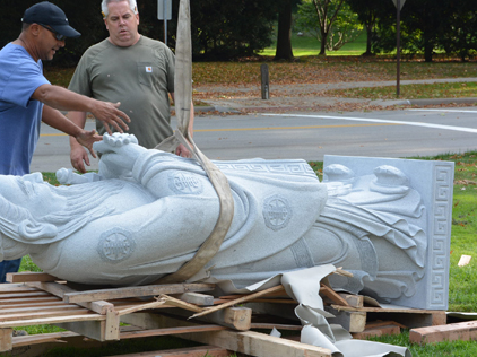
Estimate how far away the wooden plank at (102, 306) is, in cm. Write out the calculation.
Endpoints: (89, 306), (114, 306)
Physical span ≈ 11.8 cm
Apparent span = 114 − 89 = 25 px
Focal length ≈ 1500 px
Distance = focal length × physical span / apparent span = 1500 × 11.8 / 25 = 708.0 cm
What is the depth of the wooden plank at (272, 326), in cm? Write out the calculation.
Endpoints: (250, 326), (302, 327)
Physical span ≈ 28.6 cm
Apparent span = √((302 − 250)² + (327 − 326)²) = 52 px
Distance = focal length × physical span / apparent span = 1500 × 28.6 / 52 = 825.0 cm
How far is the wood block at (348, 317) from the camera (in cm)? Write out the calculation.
Endpoints: (325, 309), (366, 315)
Physical span ≈ 23.3 cm
Apparent span = √((366 − 325)² + (315 − 309)²) = 41 px
Distance = focal length × physical span / apparent span = 1500 × 23.3 / 41 = 852.4 cm
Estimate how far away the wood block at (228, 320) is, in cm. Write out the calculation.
Endpoints: (198, 318), (251, 322)
Physical span ≈ 27.7 cm
Apparent span = √((251 − 198)² + (322 − 318)²) = 53 px
Distance = focal length × physical span / apparent span = 1500 × 27.7 / 53 = 784.0 cm
